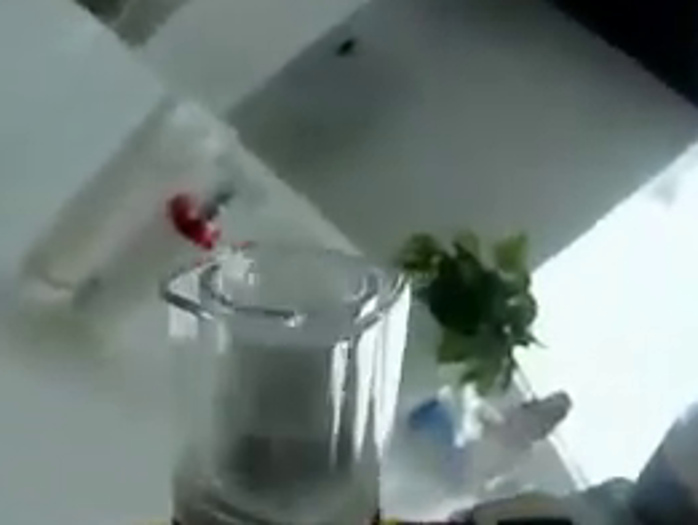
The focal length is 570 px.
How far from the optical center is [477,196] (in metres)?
2.853

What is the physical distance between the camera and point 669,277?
231.8 cm

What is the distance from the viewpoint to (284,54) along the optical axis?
285.5 centimetres

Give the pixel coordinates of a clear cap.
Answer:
(276, 462)

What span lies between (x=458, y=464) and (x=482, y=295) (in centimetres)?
36.4

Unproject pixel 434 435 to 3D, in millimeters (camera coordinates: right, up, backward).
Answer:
(150, -292, -929)

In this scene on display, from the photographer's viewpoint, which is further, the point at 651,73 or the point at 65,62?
the point at 651,73

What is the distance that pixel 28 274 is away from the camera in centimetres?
36.5

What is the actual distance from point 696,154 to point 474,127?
122.0cm

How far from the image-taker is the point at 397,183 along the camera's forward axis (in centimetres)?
306.2

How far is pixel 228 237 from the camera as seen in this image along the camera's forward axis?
80.5cm

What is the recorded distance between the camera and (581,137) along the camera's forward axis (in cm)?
271.9

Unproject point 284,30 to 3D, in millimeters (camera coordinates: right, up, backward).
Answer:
(-309, 1202, -2755)

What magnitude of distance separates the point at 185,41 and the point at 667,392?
9.129ft

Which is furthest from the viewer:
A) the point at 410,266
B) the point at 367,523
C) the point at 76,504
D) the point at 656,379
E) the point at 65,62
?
the point at 656,379

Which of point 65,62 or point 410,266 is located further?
point 410,266

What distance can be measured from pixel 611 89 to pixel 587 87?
13.7 cm

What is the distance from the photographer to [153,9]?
254.9cm
